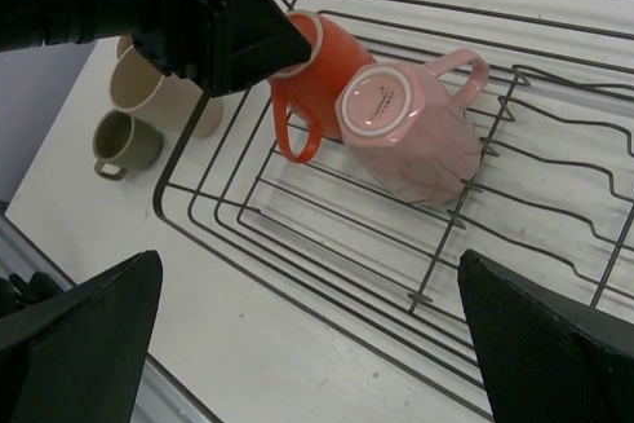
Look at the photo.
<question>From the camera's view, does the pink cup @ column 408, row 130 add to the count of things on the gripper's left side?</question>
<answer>no</answer>
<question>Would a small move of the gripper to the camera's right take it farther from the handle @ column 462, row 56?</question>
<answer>no</answer>
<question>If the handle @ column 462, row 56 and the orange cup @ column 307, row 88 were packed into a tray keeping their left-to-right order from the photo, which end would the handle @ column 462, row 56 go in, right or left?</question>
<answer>right</answer>
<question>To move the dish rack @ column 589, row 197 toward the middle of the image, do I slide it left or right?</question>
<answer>left</answer>
